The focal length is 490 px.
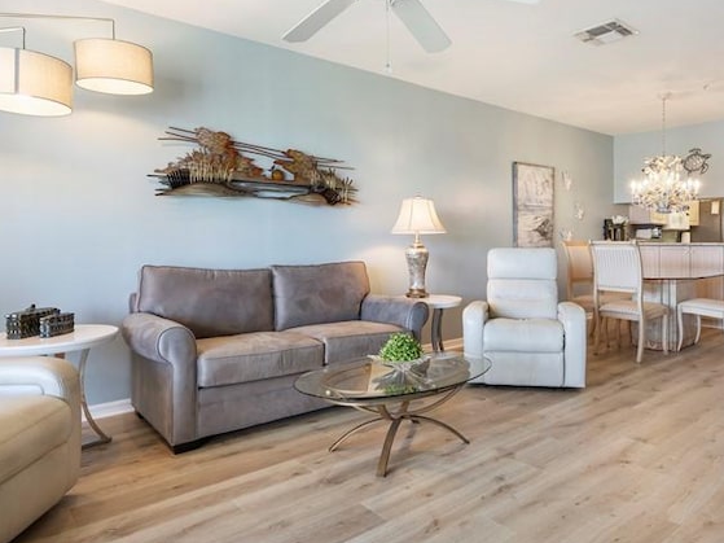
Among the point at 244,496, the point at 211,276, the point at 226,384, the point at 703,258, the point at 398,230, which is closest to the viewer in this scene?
the point at 244,496

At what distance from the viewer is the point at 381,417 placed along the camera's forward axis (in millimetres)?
2536

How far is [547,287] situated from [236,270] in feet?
7.83

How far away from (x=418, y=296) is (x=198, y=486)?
7.31 ft

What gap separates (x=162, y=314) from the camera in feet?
10.4

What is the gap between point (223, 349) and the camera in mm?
2811

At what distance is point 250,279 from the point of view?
11.6 ft

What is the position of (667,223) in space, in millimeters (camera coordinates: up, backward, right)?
(679, -6448, 4314)

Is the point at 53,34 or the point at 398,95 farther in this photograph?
the point at 398,95

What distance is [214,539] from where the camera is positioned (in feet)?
6.41

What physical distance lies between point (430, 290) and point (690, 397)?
94.6 inches

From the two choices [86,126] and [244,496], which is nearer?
[244,496]

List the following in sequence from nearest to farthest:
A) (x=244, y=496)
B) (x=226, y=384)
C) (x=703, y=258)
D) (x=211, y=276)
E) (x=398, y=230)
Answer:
(x=244, y=496)
(x=226, y=384)
(x=211, y=276)
(x=398, y=230)
(x=703, y=258)

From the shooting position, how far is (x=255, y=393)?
2.90 metres

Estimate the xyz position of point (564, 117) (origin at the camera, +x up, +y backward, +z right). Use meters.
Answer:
(1.94, -5.80, 2.56)

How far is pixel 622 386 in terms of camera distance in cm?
348

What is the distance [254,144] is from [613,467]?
3143 millimetres

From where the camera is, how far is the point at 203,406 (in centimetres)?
274

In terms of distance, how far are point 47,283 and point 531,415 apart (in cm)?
303

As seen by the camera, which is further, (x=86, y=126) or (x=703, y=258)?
(x=703, y=258)

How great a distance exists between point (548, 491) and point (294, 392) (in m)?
1.51

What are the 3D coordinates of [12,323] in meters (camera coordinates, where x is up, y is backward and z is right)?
(-0.23, -2.61, -1.66)

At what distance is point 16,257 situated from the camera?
3091 millimetres
